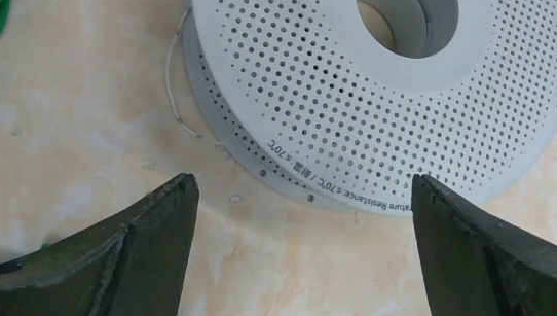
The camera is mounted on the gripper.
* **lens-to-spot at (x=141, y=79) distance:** 0.231 m
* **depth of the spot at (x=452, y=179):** 0.196 m
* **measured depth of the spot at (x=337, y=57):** 0.186 m
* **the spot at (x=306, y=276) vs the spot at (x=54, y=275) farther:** the spot at (x=306, y=276)
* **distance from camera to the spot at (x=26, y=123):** 0.217 m
